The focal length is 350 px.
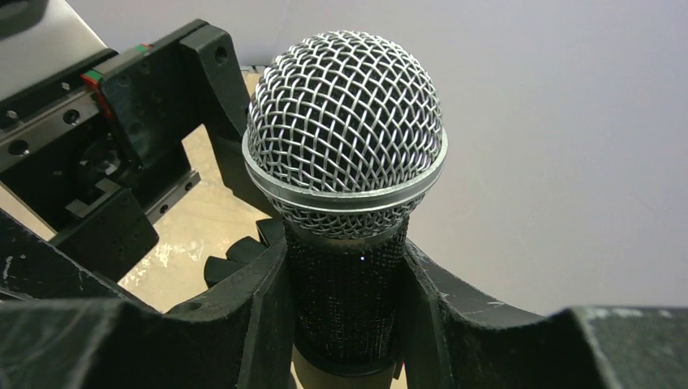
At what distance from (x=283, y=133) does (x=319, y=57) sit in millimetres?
19

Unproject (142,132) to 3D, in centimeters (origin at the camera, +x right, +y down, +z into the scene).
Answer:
(-9.4, -3.0, 15.7)

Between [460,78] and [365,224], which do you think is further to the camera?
[460,78]

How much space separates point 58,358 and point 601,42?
0.370 meters

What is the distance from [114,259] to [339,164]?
153 mm

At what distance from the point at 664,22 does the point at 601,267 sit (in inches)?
7.87

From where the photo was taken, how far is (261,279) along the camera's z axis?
3.65 inches

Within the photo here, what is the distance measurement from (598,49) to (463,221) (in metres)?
0.224

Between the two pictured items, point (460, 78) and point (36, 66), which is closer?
point (36, 66)

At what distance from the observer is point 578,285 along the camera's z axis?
0.337 meters

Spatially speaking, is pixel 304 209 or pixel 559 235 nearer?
pixel 304 209

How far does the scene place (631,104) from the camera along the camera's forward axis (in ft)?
0.902

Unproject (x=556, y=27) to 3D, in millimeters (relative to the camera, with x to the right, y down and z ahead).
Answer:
(182, -152, 308)

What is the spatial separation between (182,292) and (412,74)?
0.440 m

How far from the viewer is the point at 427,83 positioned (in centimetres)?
8.6

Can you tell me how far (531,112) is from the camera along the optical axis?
0.341 m

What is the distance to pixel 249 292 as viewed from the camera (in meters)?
0.084

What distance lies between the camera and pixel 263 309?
8.0 centimetres

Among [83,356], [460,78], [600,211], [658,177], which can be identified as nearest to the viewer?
[83,356]

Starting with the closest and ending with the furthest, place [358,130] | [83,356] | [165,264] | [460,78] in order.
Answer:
[83,356] < [358,130] < [460,78] < [165,264]

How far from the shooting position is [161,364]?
0.041 metres

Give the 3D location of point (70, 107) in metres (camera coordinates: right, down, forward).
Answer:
(-0.110, -0.036, 0.136)

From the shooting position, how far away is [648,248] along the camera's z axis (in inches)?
11.18
